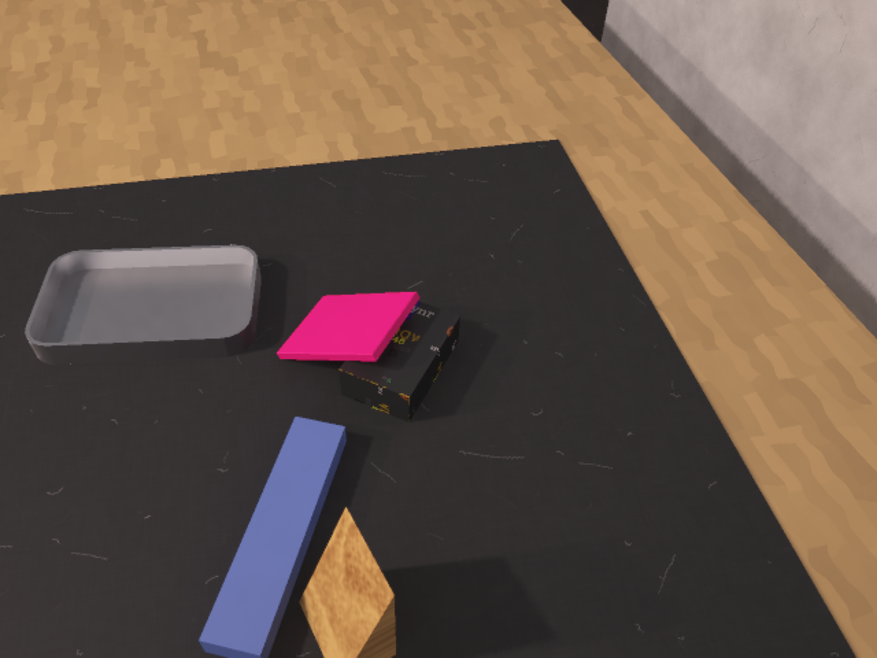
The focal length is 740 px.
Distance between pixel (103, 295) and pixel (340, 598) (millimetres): 259 mm
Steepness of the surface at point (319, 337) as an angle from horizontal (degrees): 27 degrees
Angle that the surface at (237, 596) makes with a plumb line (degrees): 90 degrees
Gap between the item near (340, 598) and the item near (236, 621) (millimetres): 5 mm
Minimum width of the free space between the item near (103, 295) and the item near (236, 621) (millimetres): 67 mm
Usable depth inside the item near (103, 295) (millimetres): 14 mm
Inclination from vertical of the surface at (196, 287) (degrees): 90 degrees
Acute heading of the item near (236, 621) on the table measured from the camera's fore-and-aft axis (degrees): 10 degrees
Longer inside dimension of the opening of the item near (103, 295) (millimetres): 120 mm
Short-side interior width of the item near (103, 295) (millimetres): 75 mm
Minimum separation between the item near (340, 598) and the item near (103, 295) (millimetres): 152 mm
